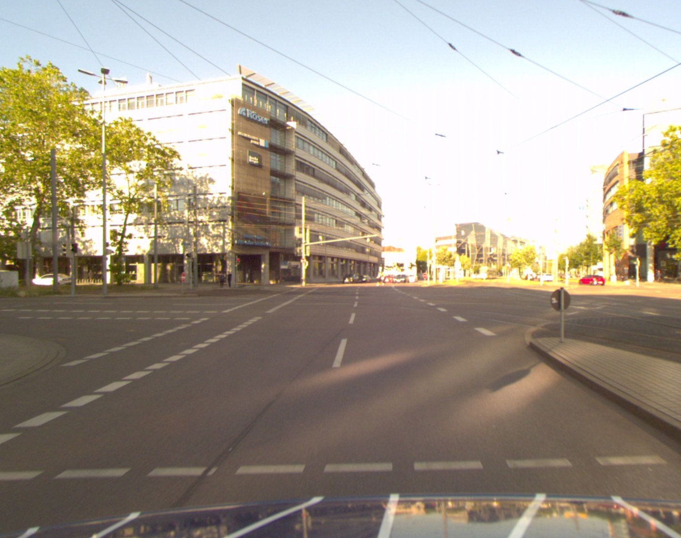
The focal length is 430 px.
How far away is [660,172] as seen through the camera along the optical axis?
152 ft

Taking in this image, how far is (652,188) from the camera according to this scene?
151 feet

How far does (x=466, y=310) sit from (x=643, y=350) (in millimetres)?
9275

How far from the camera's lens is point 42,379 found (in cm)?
795

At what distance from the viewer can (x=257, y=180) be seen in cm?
5407

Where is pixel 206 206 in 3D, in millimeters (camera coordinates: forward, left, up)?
(54382, 15453, 7378)

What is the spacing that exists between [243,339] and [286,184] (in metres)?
51.5

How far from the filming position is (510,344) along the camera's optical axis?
8975mm

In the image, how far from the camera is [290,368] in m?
7.74

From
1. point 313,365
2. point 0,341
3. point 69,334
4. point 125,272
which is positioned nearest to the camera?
point 313,365

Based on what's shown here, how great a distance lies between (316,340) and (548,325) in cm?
703

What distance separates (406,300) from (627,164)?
69357mm

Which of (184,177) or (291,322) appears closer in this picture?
(291,322)

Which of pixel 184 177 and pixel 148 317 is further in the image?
pixel 184 177

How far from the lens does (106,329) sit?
14.1 metres

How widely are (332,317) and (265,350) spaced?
610cm

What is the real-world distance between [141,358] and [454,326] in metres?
7.94

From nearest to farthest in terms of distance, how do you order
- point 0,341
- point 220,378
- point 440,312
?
point 220,378 < point 0,341 < point 440,312

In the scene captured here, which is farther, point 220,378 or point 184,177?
point 184,177

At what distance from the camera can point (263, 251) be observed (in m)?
56.4

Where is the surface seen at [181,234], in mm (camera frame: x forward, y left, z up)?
(55605, 18720, 4118)

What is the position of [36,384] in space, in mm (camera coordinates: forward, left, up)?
(7641, 4817, -1870)

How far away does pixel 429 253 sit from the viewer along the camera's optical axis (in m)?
54.5
